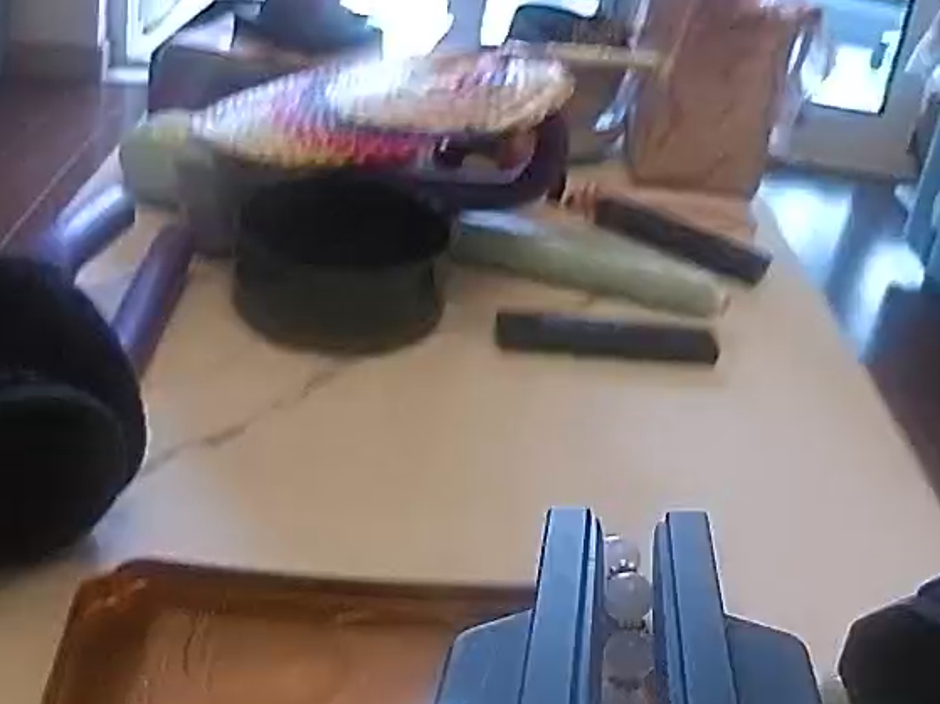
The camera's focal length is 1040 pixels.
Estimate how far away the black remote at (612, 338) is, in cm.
69.0
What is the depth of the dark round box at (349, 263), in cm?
66.3
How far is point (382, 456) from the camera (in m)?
0.542
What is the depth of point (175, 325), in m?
0.606
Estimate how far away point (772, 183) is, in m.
2.237
